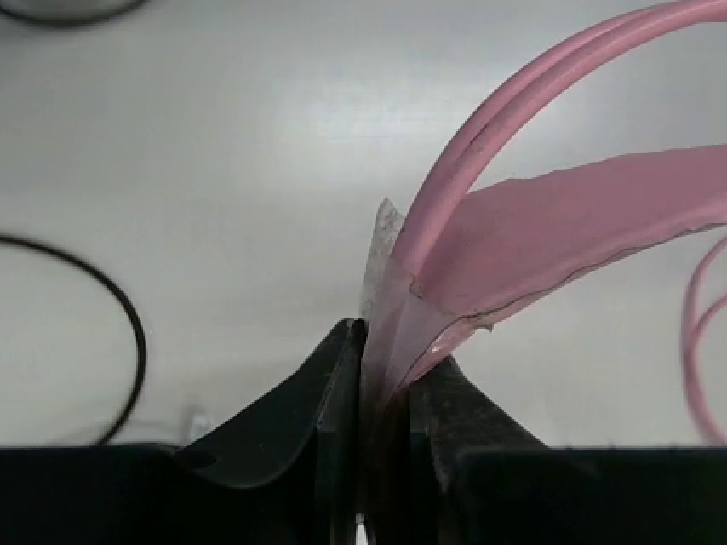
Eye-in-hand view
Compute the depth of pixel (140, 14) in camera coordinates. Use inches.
13.9 in
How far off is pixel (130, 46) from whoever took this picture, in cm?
35.2 cm
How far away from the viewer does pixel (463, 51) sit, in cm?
38.5 cm
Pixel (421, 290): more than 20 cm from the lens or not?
no
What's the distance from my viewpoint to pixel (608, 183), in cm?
14.1 cm
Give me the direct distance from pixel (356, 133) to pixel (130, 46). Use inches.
4.9 in
